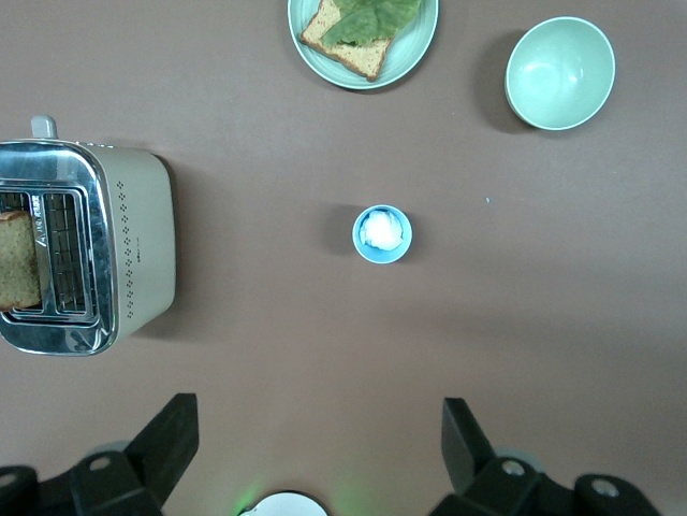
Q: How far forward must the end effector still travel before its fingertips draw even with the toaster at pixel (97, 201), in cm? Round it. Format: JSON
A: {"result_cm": 30}
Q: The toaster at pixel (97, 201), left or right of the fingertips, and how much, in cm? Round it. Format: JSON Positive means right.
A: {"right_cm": -27}
